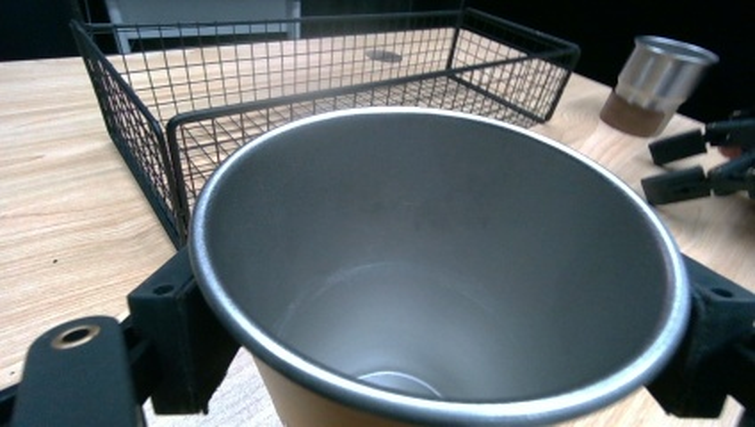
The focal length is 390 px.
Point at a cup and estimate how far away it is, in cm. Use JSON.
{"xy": [437, 267], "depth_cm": 12.6}
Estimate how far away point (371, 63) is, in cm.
47.6
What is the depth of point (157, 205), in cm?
22.1
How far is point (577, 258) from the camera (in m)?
0.089
